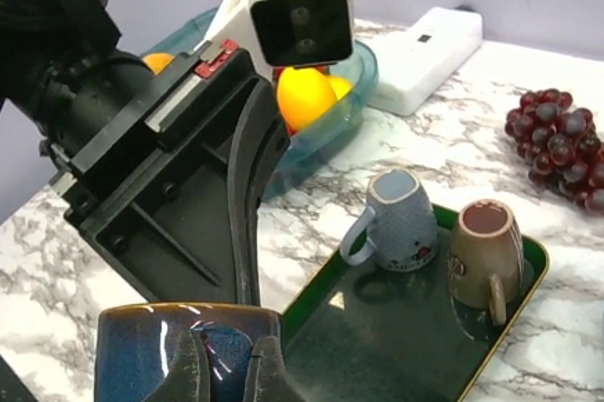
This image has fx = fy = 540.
Suppose the fingers open to 3 cm. Is the brown cup at column 484, row 261 narrow enough to slip between them? Answer: no
How do I get the dark tray at column 386, row 357 to the location of the brown cup at column 484, row 261? Answer in camera directions: left/right, up/down, forward/back. Report lengths in cm. Use signs: + is right and up and forward. Answer: (6.8, 8.5, -5.3)
